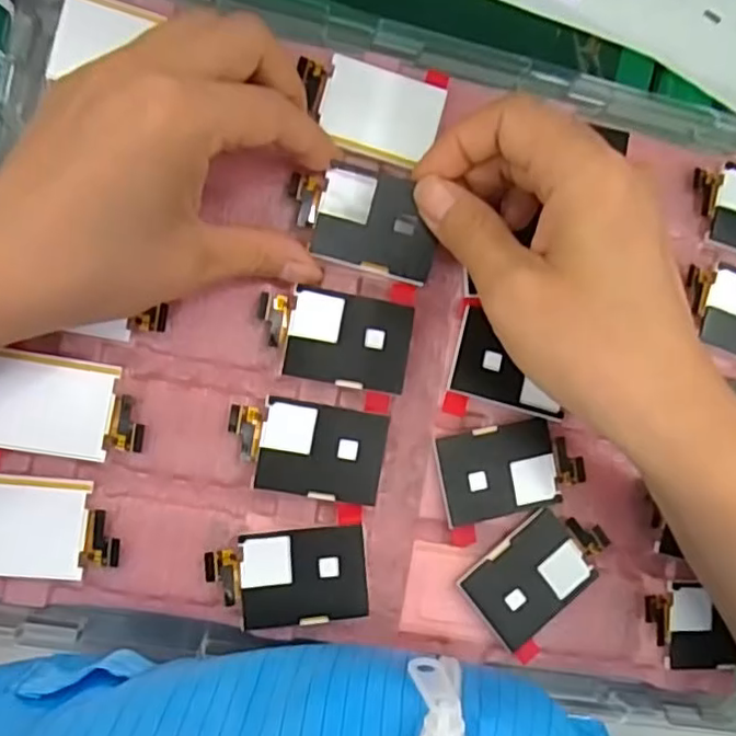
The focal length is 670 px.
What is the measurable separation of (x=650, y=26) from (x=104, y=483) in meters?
0.376

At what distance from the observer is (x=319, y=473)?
0.250 metres

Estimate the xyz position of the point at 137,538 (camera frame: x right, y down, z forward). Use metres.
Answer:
(-0.085, 0.063, 0.247)

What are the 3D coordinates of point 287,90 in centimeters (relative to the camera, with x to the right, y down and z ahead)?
(-2.8, -9.7, 23.5)

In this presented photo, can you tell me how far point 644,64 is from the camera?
384 millimetres

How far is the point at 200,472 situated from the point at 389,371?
0.264 ft

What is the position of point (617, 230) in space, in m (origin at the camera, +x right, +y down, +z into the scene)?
(0.073, -0.040, 0.196)

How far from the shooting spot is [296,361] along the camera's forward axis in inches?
9.92

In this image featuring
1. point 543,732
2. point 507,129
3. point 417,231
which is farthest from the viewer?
point 417,231

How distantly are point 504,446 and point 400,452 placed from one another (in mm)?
41

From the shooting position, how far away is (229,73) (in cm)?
21.5

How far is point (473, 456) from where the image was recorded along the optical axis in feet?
0.855

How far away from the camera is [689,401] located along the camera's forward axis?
7.73 inches

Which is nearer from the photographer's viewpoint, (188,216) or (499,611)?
(188,216)

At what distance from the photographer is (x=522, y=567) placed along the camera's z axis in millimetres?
262

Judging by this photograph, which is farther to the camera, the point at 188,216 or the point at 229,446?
the point at 229,446

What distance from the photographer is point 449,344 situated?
0.879 feet

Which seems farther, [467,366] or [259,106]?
[467,366]

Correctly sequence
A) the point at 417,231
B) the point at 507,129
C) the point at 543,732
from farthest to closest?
the point at 417,231
the point at 507,129
the point at 543,732

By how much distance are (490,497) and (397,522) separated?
0.123 feet

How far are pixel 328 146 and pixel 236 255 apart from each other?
53 millimetres

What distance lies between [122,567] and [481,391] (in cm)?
14.9

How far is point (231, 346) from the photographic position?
0.257 m
